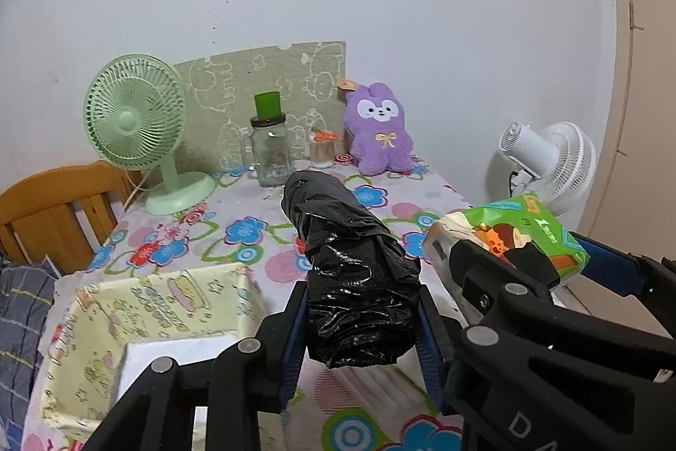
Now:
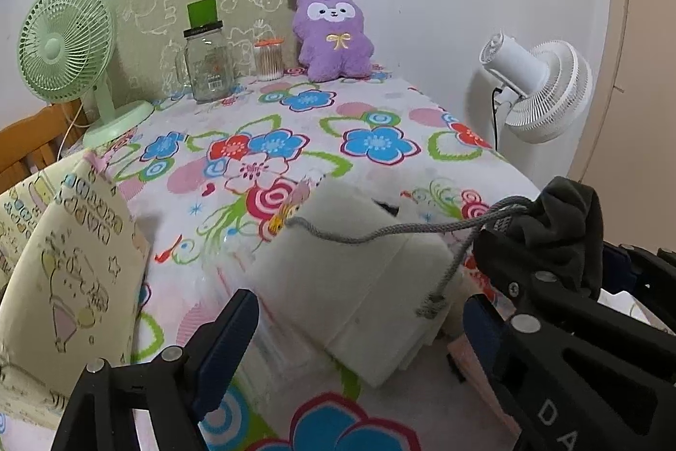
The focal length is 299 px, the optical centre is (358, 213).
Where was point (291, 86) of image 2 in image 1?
[346, 178]
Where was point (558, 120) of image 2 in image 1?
[566, 198]
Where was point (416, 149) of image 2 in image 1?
hidden
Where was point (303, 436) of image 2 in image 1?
[408, 439]
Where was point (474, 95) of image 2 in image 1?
[492, 177]
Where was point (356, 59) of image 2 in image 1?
[400, 157]
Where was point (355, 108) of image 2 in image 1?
[406, 210]
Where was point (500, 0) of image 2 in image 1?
[518, 85]
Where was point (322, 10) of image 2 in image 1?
[371, 108]
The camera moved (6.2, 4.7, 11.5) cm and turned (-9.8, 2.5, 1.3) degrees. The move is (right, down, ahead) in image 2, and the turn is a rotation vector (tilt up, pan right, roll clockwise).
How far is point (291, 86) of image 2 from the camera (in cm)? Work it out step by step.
Same point in image 1: (346, 178)
Lens distortion: too large to triangulate
Depth by eye ~ 48.1 cm
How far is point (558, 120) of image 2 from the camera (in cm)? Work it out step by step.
Same point in image 1: (566, 198)
Lens distortion: too large to triangulate
Depth by eye ~ 52.3 cm
